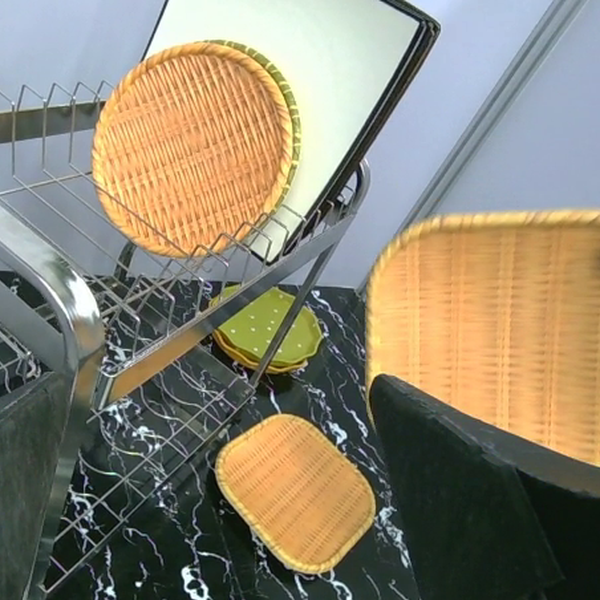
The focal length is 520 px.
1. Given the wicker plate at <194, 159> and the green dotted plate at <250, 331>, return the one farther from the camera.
green dotted plate
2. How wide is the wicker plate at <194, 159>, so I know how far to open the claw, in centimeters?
17.6
